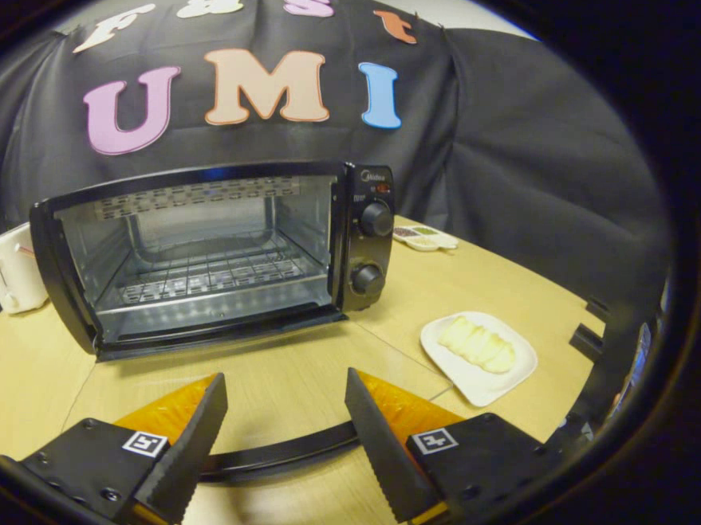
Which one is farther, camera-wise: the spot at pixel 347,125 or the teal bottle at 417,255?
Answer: No teal bottle in view, so I can't say.
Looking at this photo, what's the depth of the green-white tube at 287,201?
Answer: There isn't a green-white tube in this view.
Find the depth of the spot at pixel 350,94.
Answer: 26 inches.
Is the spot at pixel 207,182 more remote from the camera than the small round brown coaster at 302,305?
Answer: I can't find the small round brown coaster in this picture.
